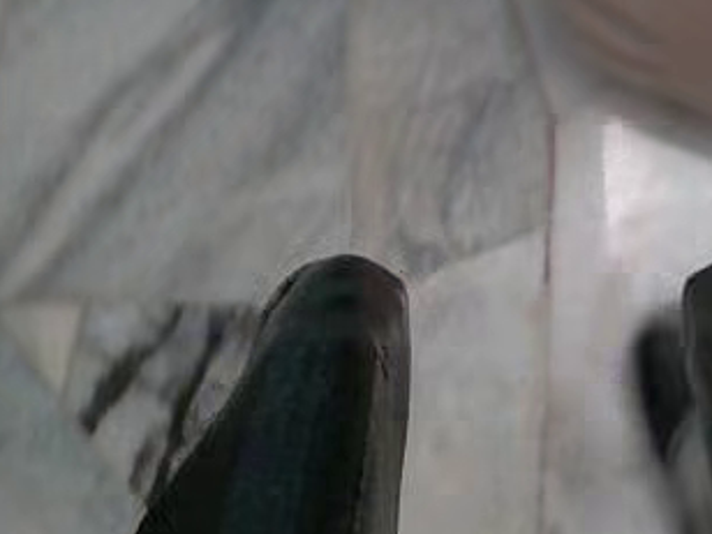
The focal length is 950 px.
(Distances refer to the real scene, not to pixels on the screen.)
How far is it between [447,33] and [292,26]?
113 mm

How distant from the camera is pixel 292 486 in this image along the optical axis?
6.3 centimetres

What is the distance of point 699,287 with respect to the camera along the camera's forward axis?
9.6cm

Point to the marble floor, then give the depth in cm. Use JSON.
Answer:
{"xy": [199, 28], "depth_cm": 69.6}

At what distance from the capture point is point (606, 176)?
613 mm

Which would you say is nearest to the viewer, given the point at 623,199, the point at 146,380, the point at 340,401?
the point at 340,401

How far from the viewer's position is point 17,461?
2.384 feet

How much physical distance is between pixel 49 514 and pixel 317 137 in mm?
336

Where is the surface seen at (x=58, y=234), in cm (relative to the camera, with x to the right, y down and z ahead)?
(-21.6, -2.5, 72.3)

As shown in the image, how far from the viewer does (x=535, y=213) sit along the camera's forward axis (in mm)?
627

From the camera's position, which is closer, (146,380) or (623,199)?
(623,199)

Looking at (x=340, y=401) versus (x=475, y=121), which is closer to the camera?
(x=340, y=401)

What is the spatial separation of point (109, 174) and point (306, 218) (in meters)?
0.15

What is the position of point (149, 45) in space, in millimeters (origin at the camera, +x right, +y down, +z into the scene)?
(-150, -163, 707)

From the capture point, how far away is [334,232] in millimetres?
666

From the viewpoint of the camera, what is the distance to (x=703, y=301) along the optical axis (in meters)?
0.09

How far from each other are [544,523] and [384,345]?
0.58m

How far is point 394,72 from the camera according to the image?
25.75 inches
